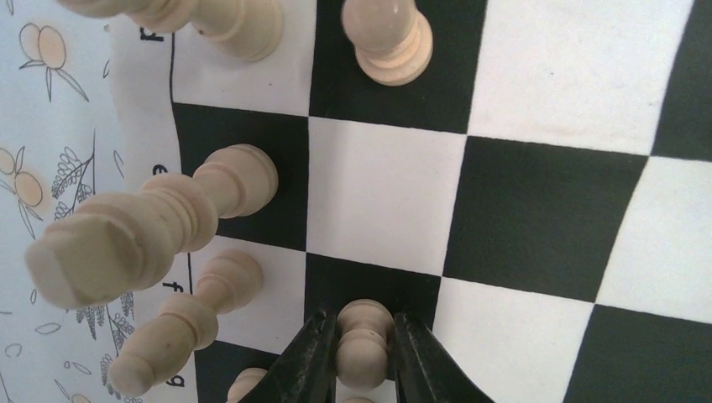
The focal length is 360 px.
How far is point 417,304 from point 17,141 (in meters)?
0.132

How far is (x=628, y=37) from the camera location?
0.071 m

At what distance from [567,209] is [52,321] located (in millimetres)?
174

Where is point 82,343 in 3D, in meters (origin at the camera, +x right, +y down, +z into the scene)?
(-0.102, 0.053, 0.133)

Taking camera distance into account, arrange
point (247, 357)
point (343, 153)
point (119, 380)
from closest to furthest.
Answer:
1. point (119, 380)
2. point (343, 153)
3. point (247, 357)

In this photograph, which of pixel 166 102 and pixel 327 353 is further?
pixel 166 102

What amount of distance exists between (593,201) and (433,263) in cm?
3.9

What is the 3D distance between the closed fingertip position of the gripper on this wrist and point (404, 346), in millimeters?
24

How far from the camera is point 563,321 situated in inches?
3.58

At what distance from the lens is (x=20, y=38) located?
0.101 m

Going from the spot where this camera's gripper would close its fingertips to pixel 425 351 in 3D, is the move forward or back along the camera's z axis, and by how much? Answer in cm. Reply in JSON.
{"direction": "back", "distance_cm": 2.7}

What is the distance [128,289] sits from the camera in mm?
55

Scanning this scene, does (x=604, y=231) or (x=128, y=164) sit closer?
(x=604, y=231)

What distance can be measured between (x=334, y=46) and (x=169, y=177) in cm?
4.6

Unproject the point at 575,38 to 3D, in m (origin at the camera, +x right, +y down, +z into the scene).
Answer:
(0.044, -0.033, 0.073)

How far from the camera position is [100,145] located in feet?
0.348

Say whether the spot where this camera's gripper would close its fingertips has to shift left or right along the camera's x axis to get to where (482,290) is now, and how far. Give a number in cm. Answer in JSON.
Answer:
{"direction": "right", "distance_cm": 3.0}

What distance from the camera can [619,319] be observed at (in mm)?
88

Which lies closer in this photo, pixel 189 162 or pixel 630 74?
pixel 630 74

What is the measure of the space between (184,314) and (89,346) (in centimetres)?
8.5

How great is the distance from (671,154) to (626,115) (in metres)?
0.012

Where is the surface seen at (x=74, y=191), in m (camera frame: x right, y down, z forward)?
(-0.089, -0.003, 0.113)

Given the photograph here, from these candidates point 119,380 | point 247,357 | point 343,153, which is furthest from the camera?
point 247,357

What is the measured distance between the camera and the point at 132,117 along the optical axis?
0.100 meters

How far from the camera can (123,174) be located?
107 mm

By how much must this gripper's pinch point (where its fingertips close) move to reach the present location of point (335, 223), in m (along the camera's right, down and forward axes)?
(-0.008, -0.028, 0.001)

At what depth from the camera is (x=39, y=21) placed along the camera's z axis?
98 millimetres
